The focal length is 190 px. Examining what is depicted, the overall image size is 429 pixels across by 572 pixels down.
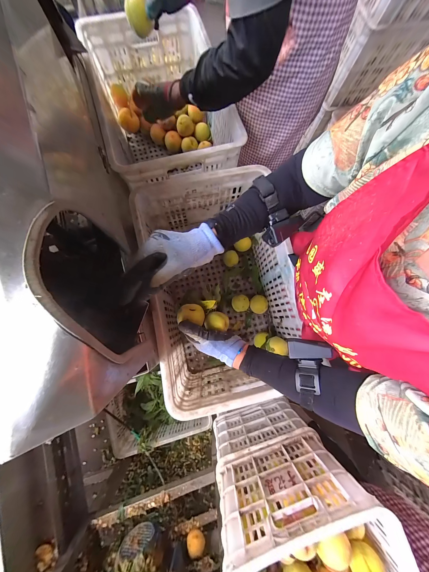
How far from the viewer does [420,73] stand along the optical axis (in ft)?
0.54

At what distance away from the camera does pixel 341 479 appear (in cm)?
45.2

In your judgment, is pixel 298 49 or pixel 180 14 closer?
pixel 298 49

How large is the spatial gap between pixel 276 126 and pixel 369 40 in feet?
2.53

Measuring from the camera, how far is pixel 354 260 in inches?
8.22

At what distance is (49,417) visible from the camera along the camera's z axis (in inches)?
4.88

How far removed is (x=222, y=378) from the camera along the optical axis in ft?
1.79

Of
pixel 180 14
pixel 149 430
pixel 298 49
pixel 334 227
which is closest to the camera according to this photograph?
pixel 334 227

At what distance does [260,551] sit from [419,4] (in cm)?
174.7

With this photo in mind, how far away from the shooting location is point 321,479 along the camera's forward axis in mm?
472

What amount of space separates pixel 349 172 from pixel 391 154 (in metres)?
0.05

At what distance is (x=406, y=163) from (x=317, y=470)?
26.59 inches

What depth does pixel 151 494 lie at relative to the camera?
83.9 cm

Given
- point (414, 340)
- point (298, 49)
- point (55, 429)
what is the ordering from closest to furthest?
point (55, 429) < point (414, 340) < point (298, 49)

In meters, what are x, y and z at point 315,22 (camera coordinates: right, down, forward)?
(0.209, -0.546, 0.402)

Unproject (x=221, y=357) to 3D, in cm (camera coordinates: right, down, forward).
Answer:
(1.5, 14.7, 40.2)

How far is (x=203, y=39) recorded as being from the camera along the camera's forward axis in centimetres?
56.6

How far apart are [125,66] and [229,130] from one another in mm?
471

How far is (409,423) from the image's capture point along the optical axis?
0.19m

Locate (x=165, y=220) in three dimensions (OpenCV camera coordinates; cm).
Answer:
(-15.7, -20.9, 62.2)

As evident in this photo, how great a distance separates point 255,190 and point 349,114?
5.31 inches

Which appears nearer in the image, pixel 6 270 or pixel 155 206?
pixel 6 270
